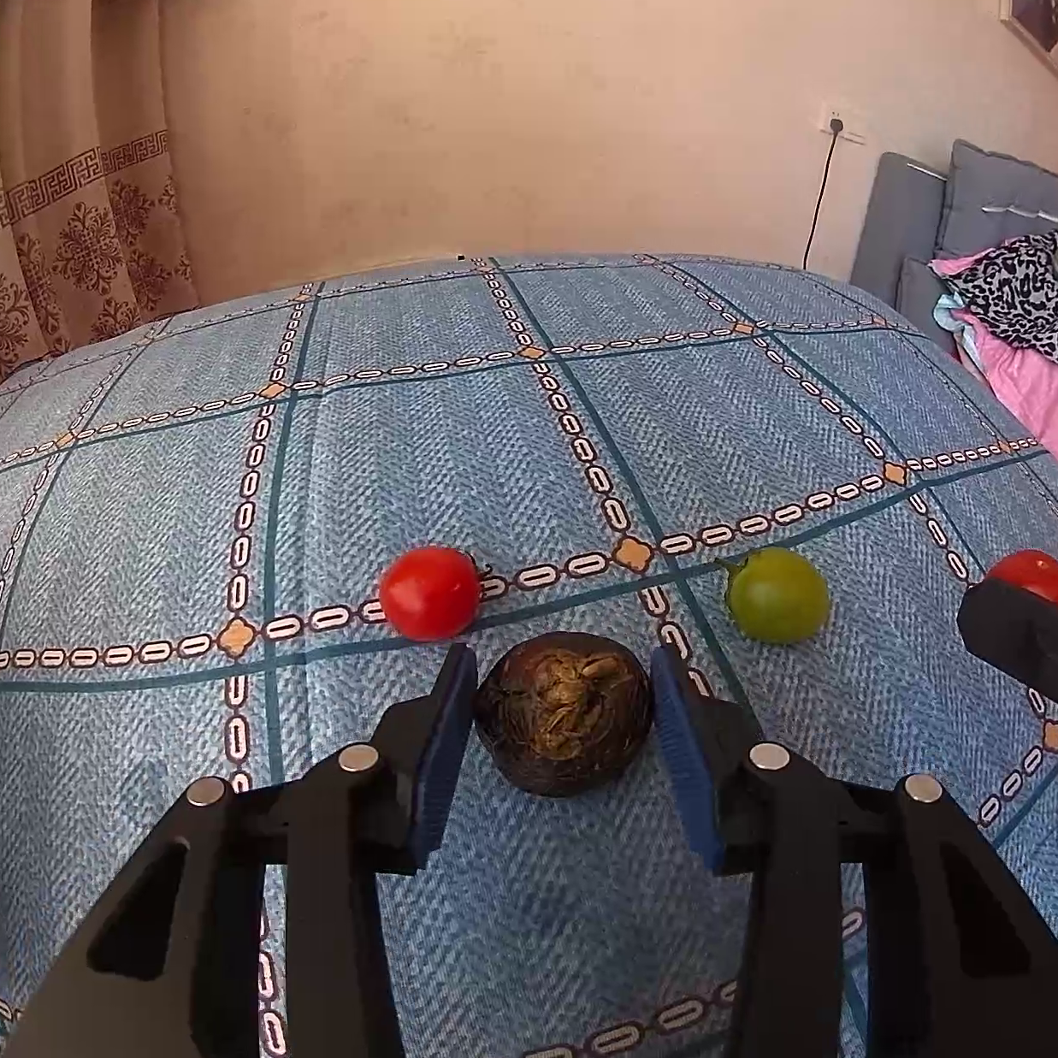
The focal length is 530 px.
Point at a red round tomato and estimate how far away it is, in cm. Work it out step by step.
Location: (429, 592)
Opposite edges: (378, 594), (481, 594)
Apparent span = 481 - 378 = 103 px
Physical span ≈ 2.8 cm
Depth = focal length · physical span / apparent span = 530 · 2.8 / 103 = 14.4 cm
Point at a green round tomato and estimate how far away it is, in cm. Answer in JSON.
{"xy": [777, 594], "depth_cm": 13.7}
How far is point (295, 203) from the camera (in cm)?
80.7
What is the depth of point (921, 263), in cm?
103.3
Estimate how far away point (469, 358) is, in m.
0.242
